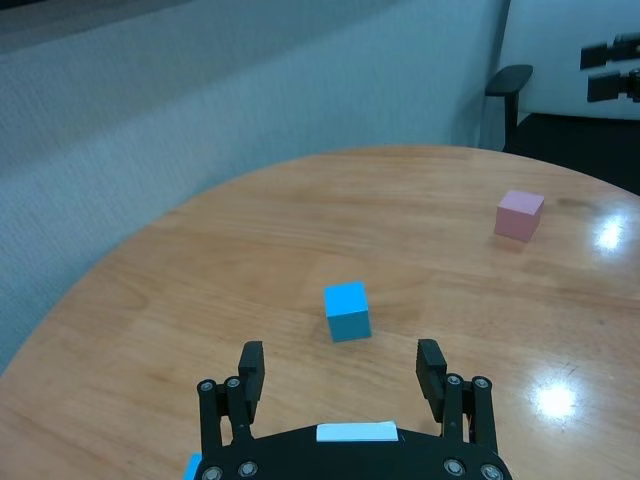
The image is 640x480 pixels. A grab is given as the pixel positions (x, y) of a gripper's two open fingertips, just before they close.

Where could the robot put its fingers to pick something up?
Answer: [[316, 323], [382, 314]]

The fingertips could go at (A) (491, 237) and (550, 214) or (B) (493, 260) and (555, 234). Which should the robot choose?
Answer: A

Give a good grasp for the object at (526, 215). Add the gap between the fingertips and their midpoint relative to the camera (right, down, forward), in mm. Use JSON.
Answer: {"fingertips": [[488, 215], [550, 230]], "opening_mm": 53, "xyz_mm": [183, -19, 353]}

